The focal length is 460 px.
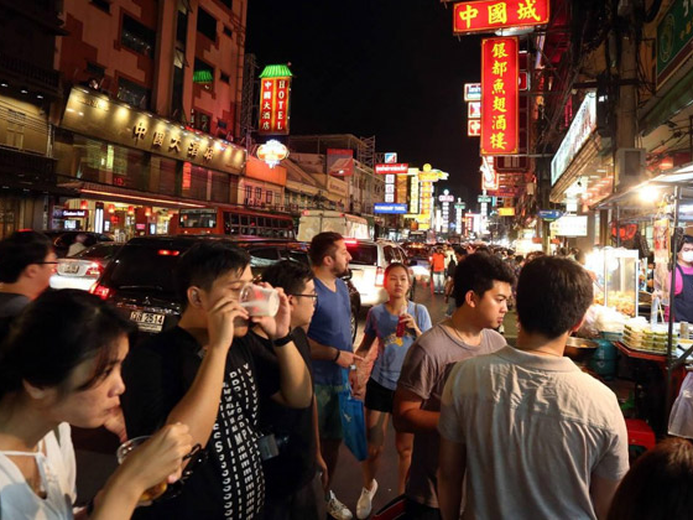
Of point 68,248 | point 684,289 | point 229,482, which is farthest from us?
point 68,248

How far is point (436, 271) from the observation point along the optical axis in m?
16.7

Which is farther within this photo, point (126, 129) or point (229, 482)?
point (126, 129)

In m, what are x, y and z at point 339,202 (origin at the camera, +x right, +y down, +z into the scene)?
(-0.78, -6.95, 55.39)

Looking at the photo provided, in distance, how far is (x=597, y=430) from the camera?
159 centimetres

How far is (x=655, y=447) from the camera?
1.15 metres

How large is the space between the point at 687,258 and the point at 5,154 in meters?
24.5

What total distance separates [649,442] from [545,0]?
11.3m

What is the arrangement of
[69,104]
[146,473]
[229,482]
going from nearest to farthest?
[146,473] < [229,482] < [69,104]

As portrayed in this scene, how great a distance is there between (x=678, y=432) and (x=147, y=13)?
33.4 m

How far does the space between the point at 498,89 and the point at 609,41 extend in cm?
352

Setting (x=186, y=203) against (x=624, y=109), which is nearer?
(x=624, y=109)

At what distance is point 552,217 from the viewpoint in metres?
19.2

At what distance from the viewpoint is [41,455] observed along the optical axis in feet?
4.29

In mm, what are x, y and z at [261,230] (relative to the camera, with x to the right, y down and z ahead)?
(-3693, -1268, 20122)

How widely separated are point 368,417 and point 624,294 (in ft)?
18.4

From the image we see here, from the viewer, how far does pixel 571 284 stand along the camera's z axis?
5.71ft

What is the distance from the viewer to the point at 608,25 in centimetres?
1036

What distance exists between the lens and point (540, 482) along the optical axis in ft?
5.38

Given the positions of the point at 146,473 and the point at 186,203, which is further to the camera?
the point at 186,203

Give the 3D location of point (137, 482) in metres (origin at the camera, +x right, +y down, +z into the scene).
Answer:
(-0.54, 0.58, 1.20)

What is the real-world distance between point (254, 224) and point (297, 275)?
17084 millimetres

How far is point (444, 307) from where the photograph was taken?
45.5 feet
